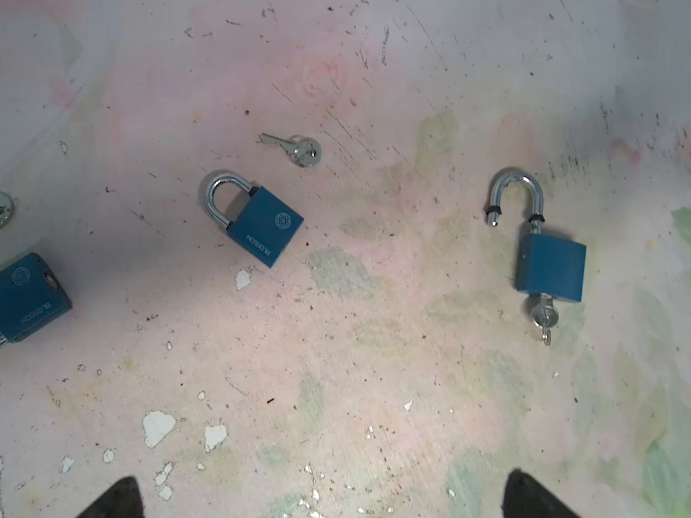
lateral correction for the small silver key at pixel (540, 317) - right
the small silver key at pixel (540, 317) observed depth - 265 mm
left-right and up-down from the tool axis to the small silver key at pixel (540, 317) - right by 161 mm, down by 55 mm
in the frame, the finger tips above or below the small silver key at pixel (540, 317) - below
